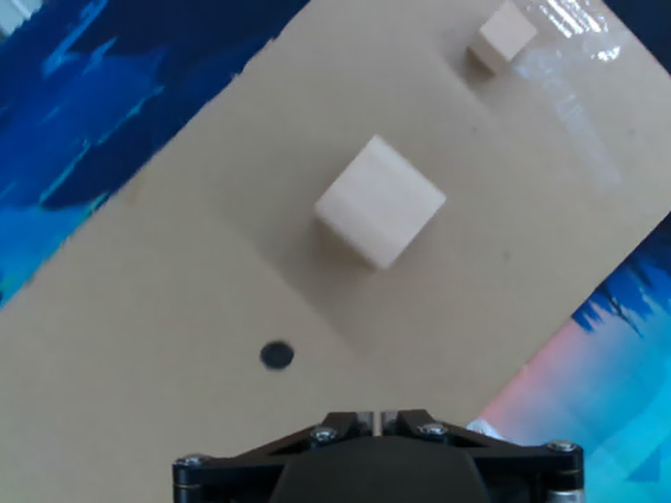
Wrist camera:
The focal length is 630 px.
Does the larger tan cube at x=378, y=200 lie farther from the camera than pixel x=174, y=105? No.
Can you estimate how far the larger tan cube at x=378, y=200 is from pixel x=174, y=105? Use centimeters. It comes to 16.7 centimeters.
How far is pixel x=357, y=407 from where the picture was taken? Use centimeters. Maybe 45.0 centimeters.
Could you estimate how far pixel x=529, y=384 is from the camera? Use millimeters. 458 millimeters, roughly.
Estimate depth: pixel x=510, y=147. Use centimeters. 45.5 centimeters.
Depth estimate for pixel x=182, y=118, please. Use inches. Approximately 17.8 inches.
